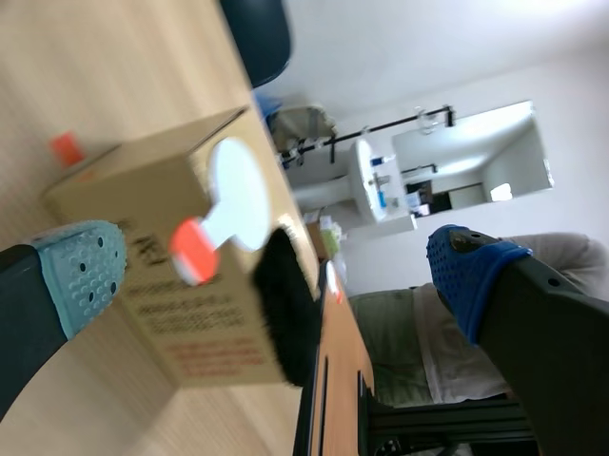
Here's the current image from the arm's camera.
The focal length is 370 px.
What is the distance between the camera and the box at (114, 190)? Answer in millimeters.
Close to 203 millimeters.
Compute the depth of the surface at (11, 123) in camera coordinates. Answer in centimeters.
It's roughly 21.5 centimeters from the lens.
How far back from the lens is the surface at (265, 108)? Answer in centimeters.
That's 202.6 centimeters.
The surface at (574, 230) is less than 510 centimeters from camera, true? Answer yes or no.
yes
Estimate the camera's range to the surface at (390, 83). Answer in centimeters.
218.4 centimeters.
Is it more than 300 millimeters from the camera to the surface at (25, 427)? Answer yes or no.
no
